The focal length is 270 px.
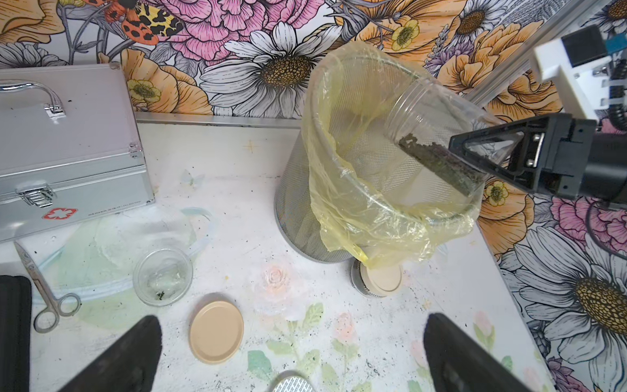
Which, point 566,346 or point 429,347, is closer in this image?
point 429,347

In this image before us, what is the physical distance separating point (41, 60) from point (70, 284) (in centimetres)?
34.1

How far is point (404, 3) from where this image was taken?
493 mm

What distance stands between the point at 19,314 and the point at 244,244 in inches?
12.09

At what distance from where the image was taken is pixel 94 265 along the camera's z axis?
0.403m

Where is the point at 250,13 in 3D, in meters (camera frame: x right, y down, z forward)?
(-0.106, -0.286, 0.432)

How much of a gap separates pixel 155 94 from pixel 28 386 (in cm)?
45.5

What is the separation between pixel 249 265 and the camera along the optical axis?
48.9 centimetres

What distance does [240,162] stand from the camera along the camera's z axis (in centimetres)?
56.9

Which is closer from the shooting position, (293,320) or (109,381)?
(109,381)

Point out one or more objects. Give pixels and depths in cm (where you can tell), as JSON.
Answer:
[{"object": "bin", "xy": [291, 215], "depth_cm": 47.8}, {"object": "jar", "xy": [430, 123]}]

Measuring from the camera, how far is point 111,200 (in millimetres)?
404

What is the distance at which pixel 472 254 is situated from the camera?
70.2 centimetres

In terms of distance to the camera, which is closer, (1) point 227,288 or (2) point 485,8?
(1) point 227,288

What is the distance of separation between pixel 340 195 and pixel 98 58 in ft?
1.531

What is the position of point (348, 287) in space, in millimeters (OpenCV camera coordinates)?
(65, 164, 544)

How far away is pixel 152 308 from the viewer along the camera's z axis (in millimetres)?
410

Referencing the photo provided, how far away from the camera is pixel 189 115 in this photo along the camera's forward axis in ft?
1.900
